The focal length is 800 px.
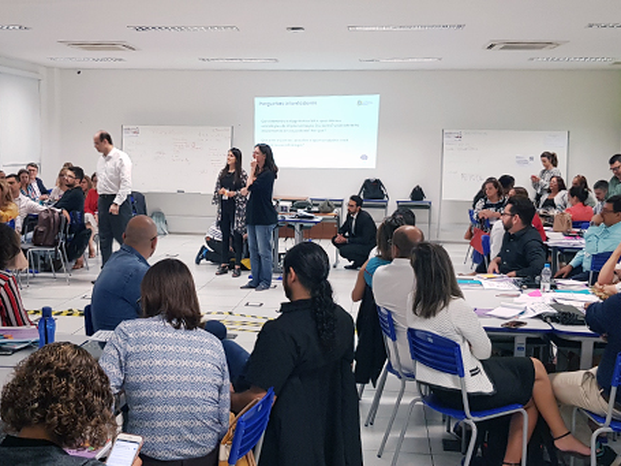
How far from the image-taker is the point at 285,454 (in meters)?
2.91

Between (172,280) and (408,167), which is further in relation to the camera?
(408,167)

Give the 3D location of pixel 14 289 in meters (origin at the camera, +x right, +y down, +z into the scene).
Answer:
(-1.51, 0.29, 3.97)

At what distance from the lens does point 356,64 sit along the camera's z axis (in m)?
12.9

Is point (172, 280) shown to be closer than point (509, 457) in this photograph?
Yes

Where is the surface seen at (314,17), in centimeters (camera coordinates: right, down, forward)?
(4, -215, 797)

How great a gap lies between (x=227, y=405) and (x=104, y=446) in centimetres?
56

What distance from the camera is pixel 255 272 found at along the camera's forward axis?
875cm

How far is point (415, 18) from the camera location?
8027mm

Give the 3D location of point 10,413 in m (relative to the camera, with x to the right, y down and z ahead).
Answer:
(-0.68, 0.41, 1.77)

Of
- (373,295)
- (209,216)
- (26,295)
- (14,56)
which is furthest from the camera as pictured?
(209,216)

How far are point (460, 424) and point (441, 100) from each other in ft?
33.5

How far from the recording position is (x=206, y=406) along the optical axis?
2627 mm

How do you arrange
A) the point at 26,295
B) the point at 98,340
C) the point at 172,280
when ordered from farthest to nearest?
the point at 26,295 → the point at 98,340 → the point at 172,280

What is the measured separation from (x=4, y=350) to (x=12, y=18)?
574 cm

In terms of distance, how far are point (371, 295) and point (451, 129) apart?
9.71 metres

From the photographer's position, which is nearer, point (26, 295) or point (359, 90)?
point (26, 295)

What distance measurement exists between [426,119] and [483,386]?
34.9ft

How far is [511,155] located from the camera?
44.8 feet

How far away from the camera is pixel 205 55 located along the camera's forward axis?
11601 mm

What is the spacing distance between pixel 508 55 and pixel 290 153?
426 centimetres

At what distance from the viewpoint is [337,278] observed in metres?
9.65

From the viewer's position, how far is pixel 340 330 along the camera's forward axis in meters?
3.00
